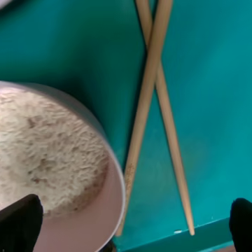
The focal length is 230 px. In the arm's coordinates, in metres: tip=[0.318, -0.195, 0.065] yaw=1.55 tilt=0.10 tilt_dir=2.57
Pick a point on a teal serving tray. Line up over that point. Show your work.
Teal serving tray: pixel (248, 91)
Where the gripper would land: (131, 142)
Error right in the image ≈ 0.078 m
Error up in the image ≈ 0.035 m
Image right, in the arm's axes = (cos(yaw), sin(yaw)) = (cos(1.55), sin(1.55)) = (0.021, 1.000)
Image up, in the arm's axes = (-sin(yaw), cos(yaw)) = (-1.000, 0.021)
Move = error right × image right + error up × image up = 0.078 × (0.021, 1.000) + 0.035 × (-1.000, 0.021) = (-0.033, 0.079) m
Target = tip + move = (0.318, -0.195) + (-0.033, 0.079) = (0.285, -0.116) m
Distance to move = √((-0.033)² + 0.079²) = 0.086 m
Already lined up (within 0.02 m)? 0.086 ≥ 0.02, so no
